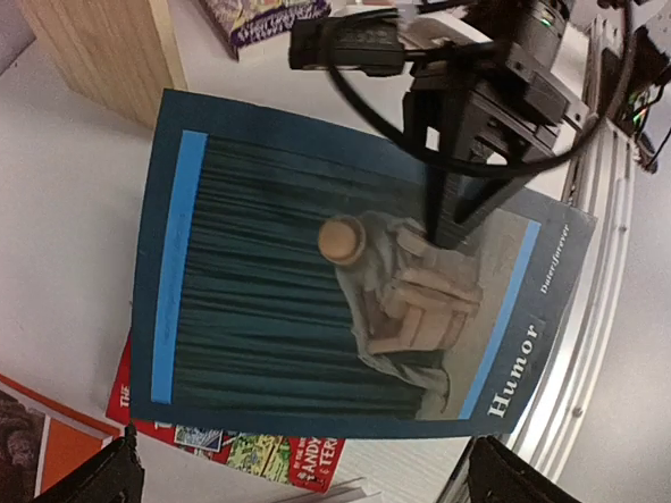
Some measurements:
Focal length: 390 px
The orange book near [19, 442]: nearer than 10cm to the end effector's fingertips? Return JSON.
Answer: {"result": false}
